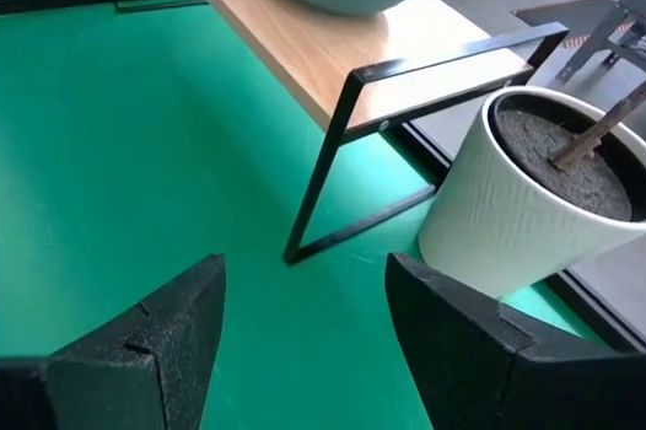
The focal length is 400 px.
the blue bowl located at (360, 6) axial distance ahead of gripper - 20.4 cm
finger alignment to the blue bowl - Right 4.5 cm, up 9.0 cm
